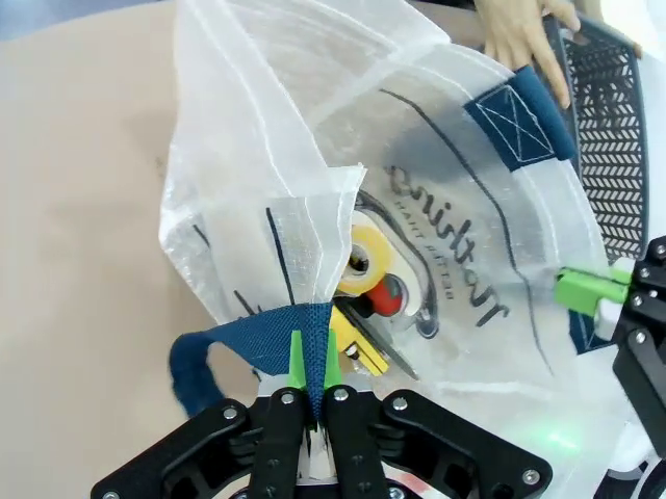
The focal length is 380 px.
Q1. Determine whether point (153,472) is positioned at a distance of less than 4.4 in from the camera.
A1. Yes

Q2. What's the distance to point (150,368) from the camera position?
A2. 12.1 in

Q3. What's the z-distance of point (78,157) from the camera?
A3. 10.9 in

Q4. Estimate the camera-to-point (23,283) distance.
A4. 10.3 in

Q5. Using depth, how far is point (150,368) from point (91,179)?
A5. 7.0 in

